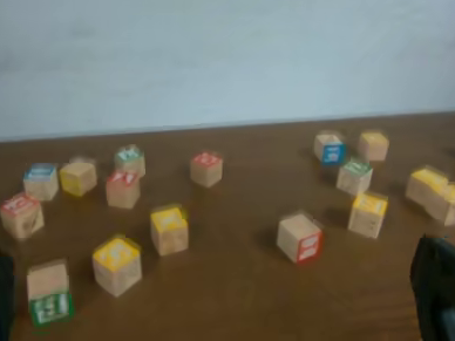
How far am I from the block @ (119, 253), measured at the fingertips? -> About 259 mm
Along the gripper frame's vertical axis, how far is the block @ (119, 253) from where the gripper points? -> 171 mm down
